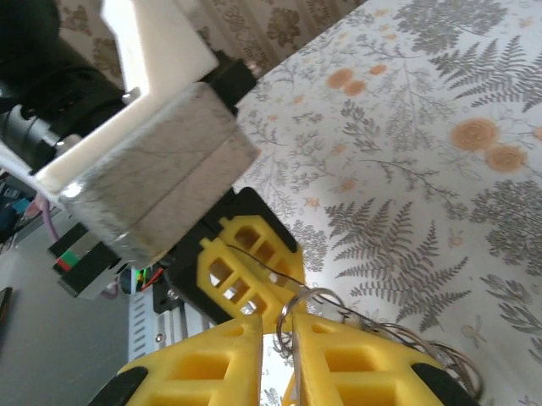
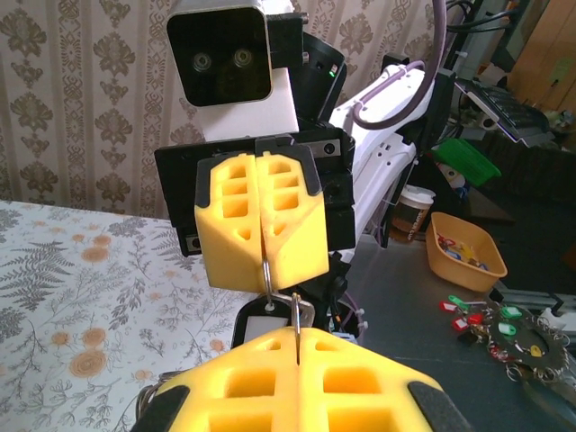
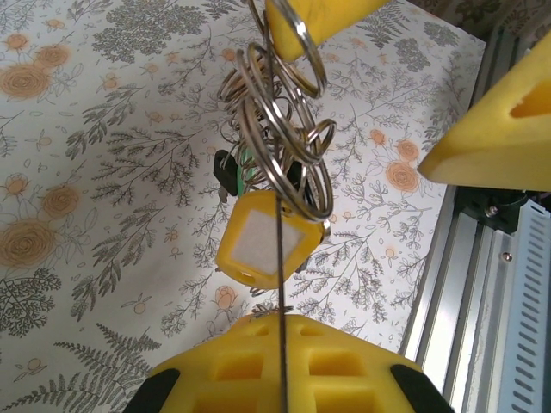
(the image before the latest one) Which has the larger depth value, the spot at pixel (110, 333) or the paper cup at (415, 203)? paper cup at (415, 203)
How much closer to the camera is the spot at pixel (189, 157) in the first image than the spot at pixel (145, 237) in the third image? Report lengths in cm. 20.9
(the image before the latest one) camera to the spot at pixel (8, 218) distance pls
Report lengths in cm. 61.8
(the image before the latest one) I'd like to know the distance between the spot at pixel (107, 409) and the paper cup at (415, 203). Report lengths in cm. 72.6
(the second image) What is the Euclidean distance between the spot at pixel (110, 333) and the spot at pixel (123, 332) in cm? 1.7
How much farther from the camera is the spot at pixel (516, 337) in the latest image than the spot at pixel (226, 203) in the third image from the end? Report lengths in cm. 17.6
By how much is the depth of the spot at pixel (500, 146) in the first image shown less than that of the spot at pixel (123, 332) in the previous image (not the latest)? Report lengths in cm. 18.2
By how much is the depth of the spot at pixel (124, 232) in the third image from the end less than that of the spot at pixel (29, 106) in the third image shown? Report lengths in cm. 24.9
